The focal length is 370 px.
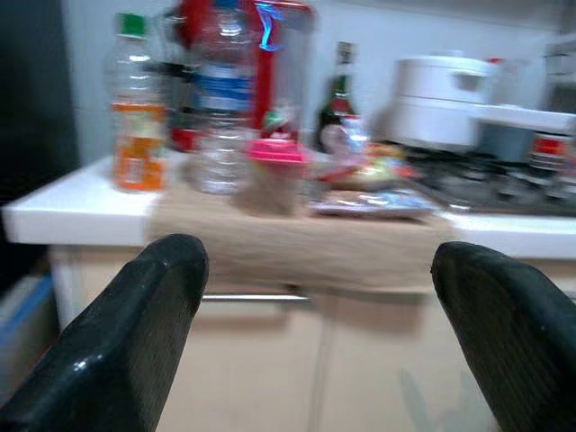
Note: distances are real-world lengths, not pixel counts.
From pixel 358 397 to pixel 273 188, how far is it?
330 mm

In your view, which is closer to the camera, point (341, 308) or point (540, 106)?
point (341, 308)

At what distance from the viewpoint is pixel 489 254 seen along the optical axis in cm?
8.3

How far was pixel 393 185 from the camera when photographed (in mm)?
419

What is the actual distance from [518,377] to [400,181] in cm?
36.8

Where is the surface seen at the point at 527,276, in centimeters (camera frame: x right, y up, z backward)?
(4.6, -1.2, -7.0)

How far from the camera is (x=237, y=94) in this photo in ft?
1.303

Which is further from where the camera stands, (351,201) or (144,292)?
(351,201)

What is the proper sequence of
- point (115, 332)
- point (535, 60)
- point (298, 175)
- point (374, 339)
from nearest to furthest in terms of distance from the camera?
point (115, 332) < point (298, 175) < point (374, 339) < point (535, 60)

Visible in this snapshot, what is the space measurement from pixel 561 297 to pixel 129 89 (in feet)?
1.328

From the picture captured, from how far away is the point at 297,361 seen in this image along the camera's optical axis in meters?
0.468

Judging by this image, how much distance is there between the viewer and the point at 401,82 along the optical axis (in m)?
0.746

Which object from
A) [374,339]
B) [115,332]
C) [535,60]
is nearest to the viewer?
[115,332]

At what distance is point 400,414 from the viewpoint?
1.747ft

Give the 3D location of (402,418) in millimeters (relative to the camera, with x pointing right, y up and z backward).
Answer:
(164, -297, -537)

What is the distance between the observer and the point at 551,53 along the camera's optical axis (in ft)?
2.981

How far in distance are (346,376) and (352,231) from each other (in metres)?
0.224

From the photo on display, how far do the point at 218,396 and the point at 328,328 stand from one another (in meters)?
0.168

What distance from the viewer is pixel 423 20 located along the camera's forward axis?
0.856 meters

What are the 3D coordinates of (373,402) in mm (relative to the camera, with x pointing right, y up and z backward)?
(117, -263, -516)

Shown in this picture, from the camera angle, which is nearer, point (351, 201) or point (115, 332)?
point (115, 332)

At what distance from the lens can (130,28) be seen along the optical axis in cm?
37.1

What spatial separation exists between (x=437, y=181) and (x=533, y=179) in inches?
8.32
